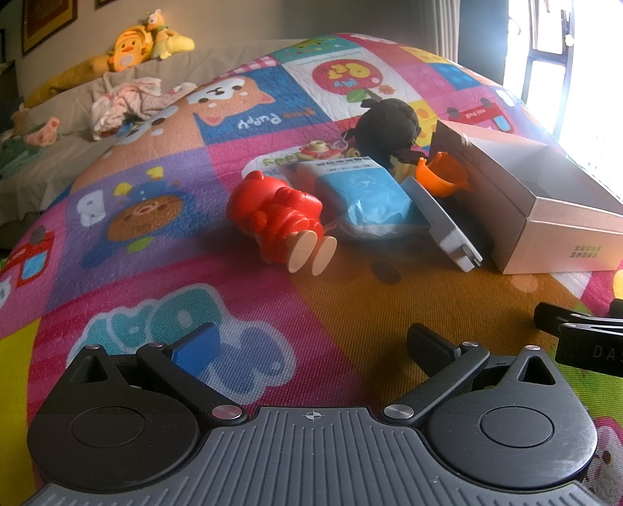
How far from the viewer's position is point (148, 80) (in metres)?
0.921

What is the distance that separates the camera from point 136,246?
0.698ft

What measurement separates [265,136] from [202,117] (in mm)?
102

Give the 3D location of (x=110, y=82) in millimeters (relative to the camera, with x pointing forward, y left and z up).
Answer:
(986, 1007, 870)

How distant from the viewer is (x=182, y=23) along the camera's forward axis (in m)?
0.985

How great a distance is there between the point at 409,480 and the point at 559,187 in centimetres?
43.0

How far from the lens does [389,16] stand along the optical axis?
38.47 inches

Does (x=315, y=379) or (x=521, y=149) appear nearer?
(x=315, y=379)

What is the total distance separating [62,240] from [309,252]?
0.279 m

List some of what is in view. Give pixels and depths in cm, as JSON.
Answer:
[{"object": "black plush toy", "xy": [388, 129], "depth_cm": 30.1}, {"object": "cardboard box", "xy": [561, 238], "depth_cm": 16.8}, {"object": "white power strip", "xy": [444, 222], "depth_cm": 17.3}, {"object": "play mat", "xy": [351, 304], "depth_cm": 17.4}, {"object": "blue tissue pack", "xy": [366, 195], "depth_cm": 19.4}, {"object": "orange cup", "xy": [442, 175], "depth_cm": 23.4}]

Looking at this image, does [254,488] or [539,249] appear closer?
[254,488]

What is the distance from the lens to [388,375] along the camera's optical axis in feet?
0.446

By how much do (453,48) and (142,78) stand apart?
1.284 metres

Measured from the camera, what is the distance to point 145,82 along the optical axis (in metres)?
0.897

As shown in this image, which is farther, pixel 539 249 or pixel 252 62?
pixel 252 62

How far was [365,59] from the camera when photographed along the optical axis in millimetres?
483

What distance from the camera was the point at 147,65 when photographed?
3.162 ft

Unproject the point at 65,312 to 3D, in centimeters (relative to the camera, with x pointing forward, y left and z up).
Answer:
(15.3, 18.1, -4.0)
